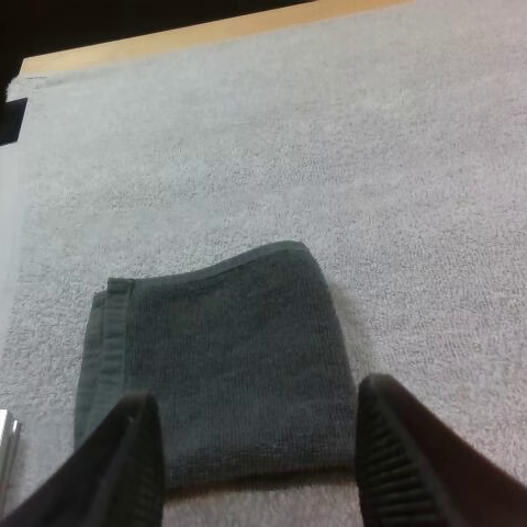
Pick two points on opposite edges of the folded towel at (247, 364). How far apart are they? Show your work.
Physical size: about 14.2 cm
Edge pixels: (78, 390), (345, 349)
Apparent size = sqrt((345 - 78)^2 + (390 - 349)^2) = 270 px
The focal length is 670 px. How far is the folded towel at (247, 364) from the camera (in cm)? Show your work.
Distance = focal length * physical size / apparent size = 670 * 14.2 / 270 = 35.2 cm
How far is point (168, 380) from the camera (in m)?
0.337
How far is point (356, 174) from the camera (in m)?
0.441
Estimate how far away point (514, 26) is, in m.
0.519
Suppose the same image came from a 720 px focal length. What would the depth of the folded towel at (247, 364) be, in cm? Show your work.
Distance = focal length * physical size / apparent size = 720 * 14.2 / 270 = 37.9 cm
